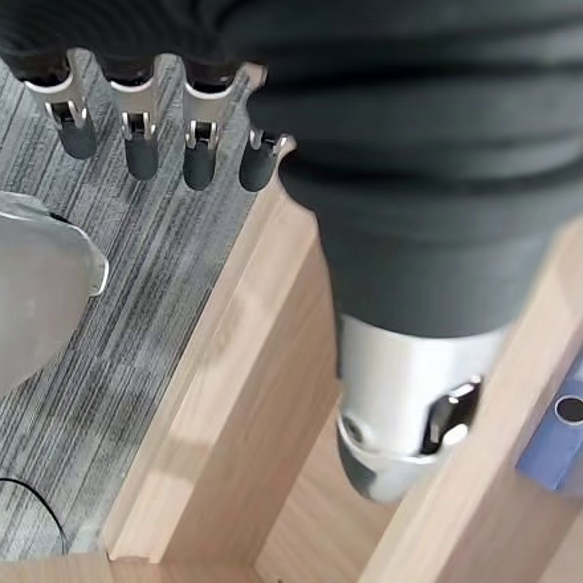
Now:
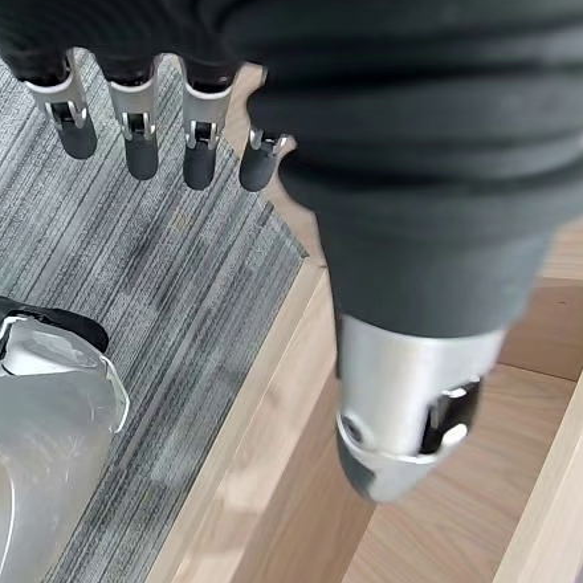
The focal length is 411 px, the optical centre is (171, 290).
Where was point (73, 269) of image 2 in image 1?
[31, 160]
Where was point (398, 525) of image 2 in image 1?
hidden
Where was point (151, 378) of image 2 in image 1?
[127, 272]
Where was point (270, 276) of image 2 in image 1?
hidden
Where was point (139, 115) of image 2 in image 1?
on the gripper
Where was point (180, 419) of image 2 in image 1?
[159, 311]
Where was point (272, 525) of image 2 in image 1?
[250, 400]
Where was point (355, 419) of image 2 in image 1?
on the gripper
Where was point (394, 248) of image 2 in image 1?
on the gripper
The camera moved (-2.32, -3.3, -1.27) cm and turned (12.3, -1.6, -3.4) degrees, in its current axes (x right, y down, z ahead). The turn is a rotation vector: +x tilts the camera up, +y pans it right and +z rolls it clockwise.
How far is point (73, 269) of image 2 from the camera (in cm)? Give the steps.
Same point in image 1: (31, 160)
Lens distortion: small
Corrected for the turn = (31, 160) rotated by (-12.3, 1.6, 3.4) degrees = (55, 246)
Shift in y = 246 - 269 = -23 px
Pixels from centre = 246 - 290 = -44 px
Depth = (focal length * move down - pixels from centre * move ahead) / shift = (411 * (-3.3) - (-44) * (-1.27)) / (-23) = (-1356.3 - 55.88) / (-23) = -1412.18 / (-23) = 61.4 cm
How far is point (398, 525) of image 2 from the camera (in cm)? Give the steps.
Same point in image 1: hidden, so can't triangulate
Depth ≈ 69.9 cm
